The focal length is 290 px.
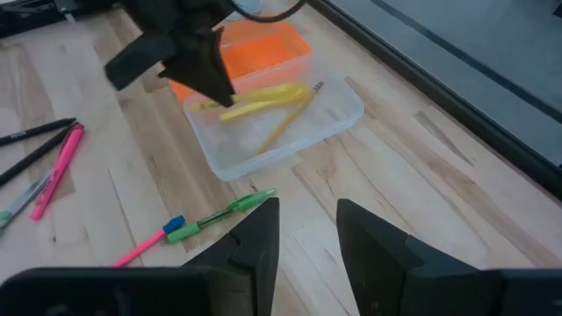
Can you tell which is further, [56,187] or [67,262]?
[56,187]

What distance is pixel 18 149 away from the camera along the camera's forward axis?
38.8cm

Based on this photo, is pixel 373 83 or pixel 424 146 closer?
pixel 424 146

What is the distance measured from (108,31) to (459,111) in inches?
24.35

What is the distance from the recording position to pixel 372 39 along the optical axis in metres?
0.487

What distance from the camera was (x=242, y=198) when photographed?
13.49 inches

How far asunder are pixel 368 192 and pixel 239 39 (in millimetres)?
342

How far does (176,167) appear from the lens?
14.65 inches

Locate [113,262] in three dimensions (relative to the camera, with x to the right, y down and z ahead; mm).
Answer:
(-183, 110, 308)

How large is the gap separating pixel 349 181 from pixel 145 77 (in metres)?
0.363

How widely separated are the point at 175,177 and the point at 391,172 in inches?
10.87

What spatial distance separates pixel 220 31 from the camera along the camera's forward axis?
0.301 meters

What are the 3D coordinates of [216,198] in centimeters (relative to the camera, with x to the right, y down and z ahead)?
(-8.0, 4.7, 34.8)

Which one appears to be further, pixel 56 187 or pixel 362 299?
pixel 56 187

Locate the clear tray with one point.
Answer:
(329, 118)

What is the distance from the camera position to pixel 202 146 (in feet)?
1.177

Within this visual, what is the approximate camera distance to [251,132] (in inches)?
15.61

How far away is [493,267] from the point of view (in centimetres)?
30.3
